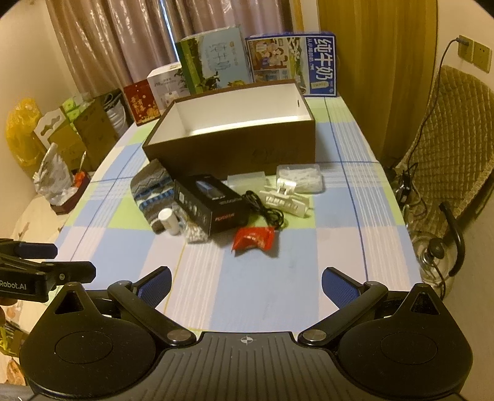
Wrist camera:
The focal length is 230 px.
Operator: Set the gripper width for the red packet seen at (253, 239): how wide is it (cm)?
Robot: Around 3.3 centimeters.
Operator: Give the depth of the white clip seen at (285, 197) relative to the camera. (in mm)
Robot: Around 379 millimeters.
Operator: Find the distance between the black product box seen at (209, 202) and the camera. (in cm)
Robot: Around 35.2 centimeters.
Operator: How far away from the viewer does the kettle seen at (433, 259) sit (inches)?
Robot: Around 15.7 inches.
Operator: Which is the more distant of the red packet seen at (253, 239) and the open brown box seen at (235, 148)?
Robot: The open brown box.
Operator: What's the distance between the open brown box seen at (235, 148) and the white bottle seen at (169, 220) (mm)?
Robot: Around 178 millimeters.
